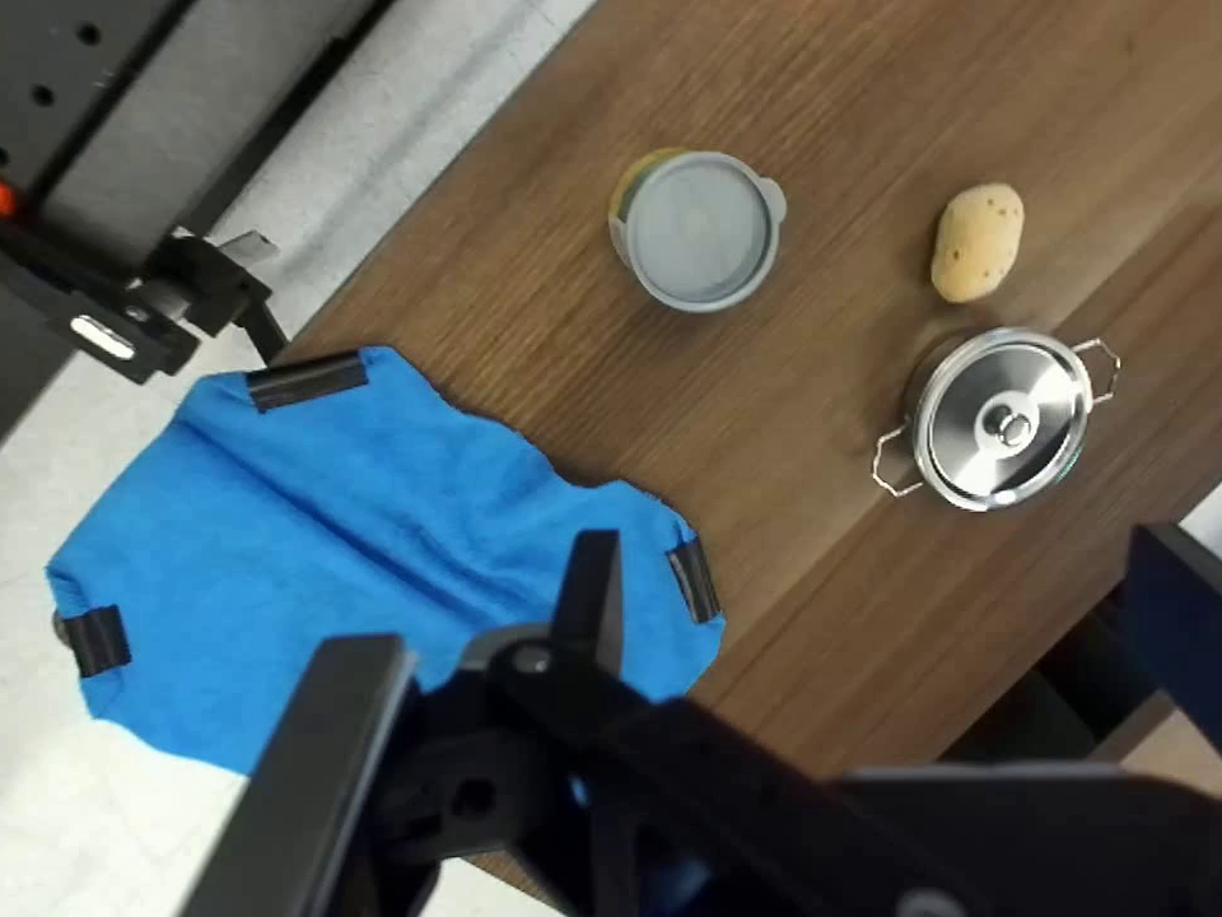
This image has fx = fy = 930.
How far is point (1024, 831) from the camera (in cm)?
8.7
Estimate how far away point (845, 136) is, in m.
0.443
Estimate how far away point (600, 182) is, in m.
0.428
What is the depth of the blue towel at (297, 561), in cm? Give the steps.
Physical size ≈ 29.2 cm
Edges: (55, 605), (658, 498)
Size in the image = sqrt((658 - 55)^2 + (605 - 498)^2) = 612 px
Distance from the camera = focal length * physical size / size in the image = 930 * 29.2 / 612 = 44.4 cm
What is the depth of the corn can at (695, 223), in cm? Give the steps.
Physical size ≈ 6.7 cm
Edges: (657, 301), (730, 155)
Size in the image = sqrt((730 - 657)^2 + (301 - 155)^2) = 163 px
Distance from the camera = focal length * physical size / size in the image = 930 * 6.7 / 163 = 38.2 cm
